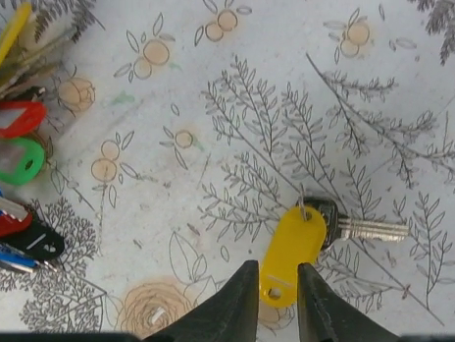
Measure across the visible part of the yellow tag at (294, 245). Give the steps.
Real span ≈ 4.8 cm
Edge pixels: (271, 306), (310, 208)
Span in pixels = √((310 - 271)² + (306 - 208)²) = 105 px
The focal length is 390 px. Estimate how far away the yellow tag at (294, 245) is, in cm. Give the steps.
Distance = focal length · real span / span in pixels = 390 · 4.8 / 105 = 17.8 cm
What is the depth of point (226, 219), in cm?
18.0
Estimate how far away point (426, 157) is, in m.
0.173
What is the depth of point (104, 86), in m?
0.181
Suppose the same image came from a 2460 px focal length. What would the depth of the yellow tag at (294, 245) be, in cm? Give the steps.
Distance = focal length · real span / span in pixels = 2460 · 4.8 / 105 = 112.5 cm
